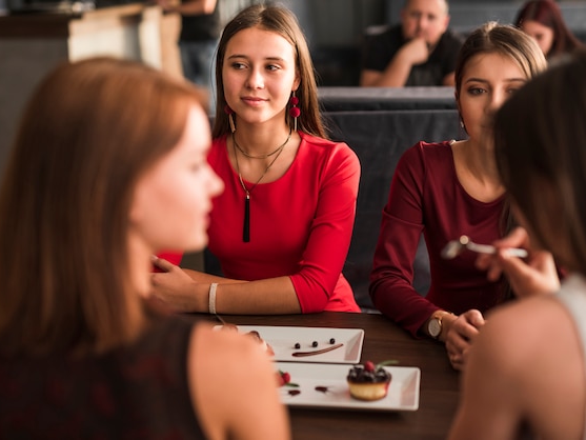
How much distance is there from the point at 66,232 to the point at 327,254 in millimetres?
1156

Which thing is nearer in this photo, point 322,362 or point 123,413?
point 123,413

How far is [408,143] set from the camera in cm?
285

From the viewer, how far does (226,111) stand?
7.44 feet

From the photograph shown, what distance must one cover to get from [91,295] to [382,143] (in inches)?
79.4

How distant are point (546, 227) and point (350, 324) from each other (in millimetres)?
776

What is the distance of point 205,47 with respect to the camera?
20.2 feet

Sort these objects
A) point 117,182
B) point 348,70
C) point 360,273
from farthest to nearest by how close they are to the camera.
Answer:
point 348,70
point 360,273
point 117,182

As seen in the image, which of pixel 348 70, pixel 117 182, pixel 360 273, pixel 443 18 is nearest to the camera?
pixel 117 182

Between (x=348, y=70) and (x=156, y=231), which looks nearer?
(x=156, y=231)

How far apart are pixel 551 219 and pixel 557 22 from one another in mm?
3464

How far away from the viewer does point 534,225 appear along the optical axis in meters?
1.07

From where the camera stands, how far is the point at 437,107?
2.88 meters

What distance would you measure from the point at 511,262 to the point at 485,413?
263mm

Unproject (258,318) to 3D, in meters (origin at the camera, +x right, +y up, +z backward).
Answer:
(-0.07, -0.21, -1.84)

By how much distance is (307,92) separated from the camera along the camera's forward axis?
2.25 metres

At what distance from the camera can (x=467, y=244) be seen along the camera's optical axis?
1.30 m

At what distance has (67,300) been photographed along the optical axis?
93 cm

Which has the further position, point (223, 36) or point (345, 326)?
point (223, 36)

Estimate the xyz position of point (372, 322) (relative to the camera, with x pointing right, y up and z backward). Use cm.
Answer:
(16, -21, -181)

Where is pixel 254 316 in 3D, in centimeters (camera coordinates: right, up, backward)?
(-8, -20, -185)

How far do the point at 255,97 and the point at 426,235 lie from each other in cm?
54

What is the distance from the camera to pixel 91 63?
96 cm
